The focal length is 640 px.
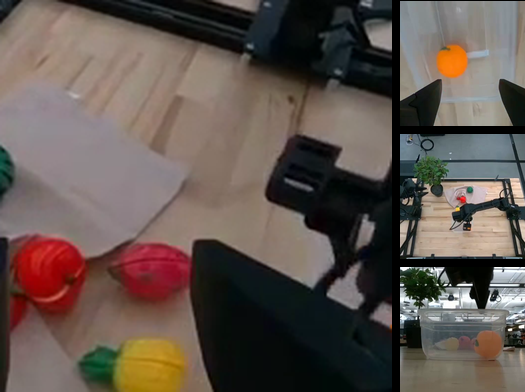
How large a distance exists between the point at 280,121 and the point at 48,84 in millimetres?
273

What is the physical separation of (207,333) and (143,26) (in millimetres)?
797

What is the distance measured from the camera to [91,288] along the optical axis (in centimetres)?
56.8

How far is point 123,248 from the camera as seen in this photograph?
0.60 meters

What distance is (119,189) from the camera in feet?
2.12

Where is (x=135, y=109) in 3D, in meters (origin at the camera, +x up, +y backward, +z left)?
(0.099, -0.741, 0.072)

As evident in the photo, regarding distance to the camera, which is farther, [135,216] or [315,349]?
[135,216]

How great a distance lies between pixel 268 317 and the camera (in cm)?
8.2

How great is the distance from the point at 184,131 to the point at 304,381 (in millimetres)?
663

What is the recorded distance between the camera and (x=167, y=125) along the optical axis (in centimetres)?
73.3

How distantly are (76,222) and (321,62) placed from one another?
40.3 centimetres

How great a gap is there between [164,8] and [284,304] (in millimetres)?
836

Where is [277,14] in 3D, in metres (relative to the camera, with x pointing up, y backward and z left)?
(0.233, -0.857, -0.100)

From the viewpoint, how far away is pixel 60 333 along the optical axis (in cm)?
53.2

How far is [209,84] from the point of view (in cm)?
79.9

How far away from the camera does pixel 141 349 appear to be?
0.50m

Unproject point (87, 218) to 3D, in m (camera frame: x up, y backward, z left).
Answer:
(-0.022, -0.601, 0.103)

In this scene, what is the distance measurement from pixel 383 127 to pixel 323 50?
12.1cm

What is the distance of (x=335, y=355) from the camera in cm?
7.2
